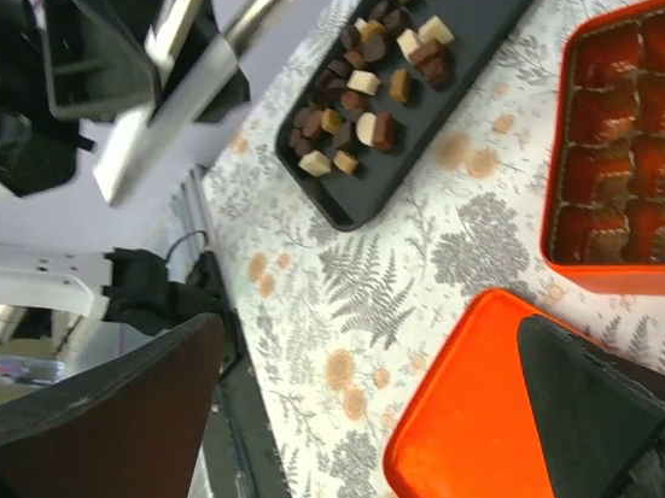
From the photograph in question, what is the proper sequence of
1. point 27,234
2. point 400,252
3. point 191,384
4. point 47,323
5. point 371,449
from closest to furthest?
point 191,384, point 371,449, point 400,252, point 27,234, point 47,323

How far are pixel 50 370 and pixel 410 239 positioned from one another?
935mm

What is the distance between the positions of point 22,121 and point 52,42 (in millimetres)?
107

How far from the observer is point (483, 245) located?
0.43m

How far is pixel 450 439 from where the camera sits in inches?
15.60

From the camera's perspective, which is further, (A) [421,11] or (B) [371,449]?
(A) [421,11]

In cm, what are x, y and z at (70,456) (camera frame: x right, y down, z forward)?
(-3.8, 3.0, 7.8)

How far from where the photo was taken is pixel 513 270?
0.40 meters

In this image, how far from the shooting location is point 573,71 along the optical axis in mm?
357

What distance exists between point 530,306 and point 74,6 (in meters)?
0.34

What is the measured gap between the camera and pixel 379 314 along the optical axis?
0.49 m

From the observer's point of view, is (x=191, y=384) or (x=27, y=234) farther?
(x=27, y=234)

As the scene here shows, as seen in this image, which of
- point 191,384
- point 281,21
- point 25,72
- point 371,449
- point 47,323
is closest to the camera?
point 191,384

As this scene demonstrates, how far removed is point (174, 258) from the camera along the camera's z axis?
85.2 cm

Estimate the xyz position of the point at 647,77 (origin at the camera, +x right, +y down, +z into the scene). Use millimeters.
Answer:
(204, -111, 323)

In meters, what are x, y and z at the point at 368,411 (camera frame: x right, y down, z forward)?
(0.034, 0.148, 0.470)

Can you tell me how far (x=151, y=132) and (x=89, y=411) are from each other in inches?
10.27

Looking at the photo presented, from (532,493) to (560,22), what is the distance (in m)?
0.38

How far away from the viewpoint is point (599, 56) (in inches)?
14.16

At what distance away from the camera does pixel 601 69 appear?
0.36 m

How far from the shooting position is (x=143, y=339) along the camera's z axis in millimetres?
856

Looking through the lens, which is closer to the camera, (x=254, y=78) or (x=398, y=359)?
(x=398, y=359)

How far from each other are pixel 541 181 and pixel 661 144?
105 millimetres
